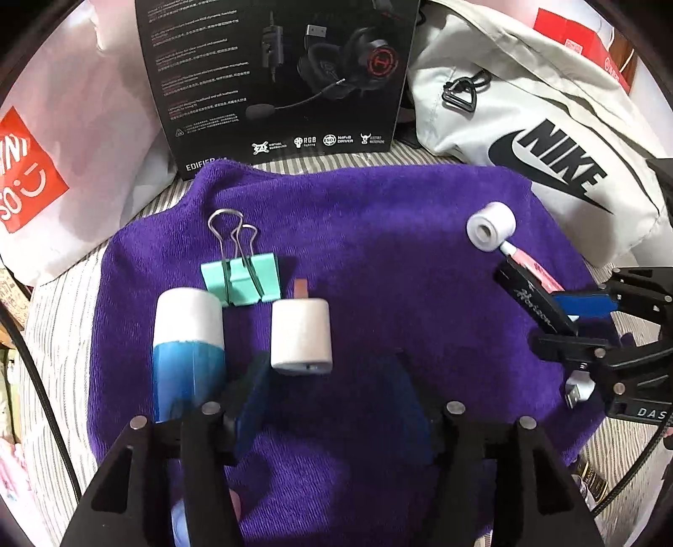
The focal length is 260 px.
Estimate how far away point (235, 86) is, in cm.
14.0
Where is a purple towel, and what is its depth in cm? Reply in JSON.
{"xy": [379, 236], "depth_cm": 16.7}
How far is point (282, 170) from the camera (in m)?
0.210
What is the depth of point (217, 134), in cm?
17.2
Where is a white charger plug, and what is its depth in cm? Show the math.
Position in the image: (301, 335)
Opposite edges: (271, 328), (330, 326)
Apparent size = √((330 − 271)² + (328 − 326)²) = 59 px
Physical size ≈ 2.6 cm
Distance = focal length × physical size / apparent size = 260 × 2.6 / 59 = 11.5 cm
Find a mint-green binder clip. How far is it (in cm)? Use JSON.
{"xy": [240, 280], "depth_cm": 13.1}
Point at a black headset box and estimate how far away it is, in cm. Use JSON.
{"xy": [278, 76], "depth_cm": 14.2}
